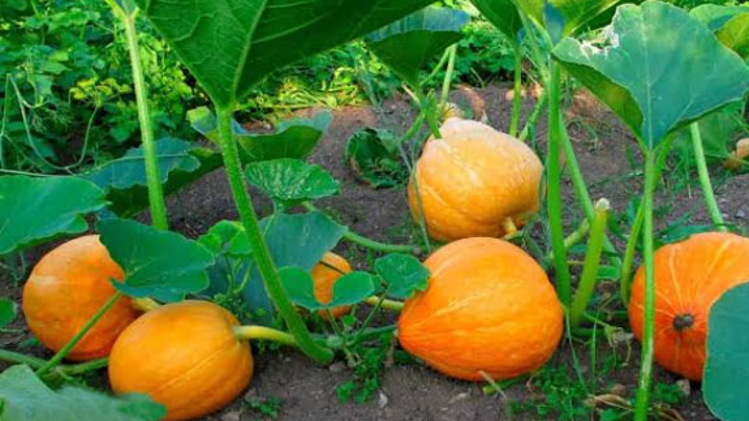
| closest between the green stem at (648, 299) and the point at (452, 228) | The green stem at (648, 299) |
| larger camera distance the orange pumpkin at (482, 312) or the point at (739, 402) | The orange pumpkin at (482, 312) |
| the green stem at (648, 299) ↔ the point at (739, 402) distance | 0.25 metres |
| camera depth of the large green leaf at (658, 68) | 1.70 metres |
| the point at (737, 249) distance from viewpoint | 1.90 metres |
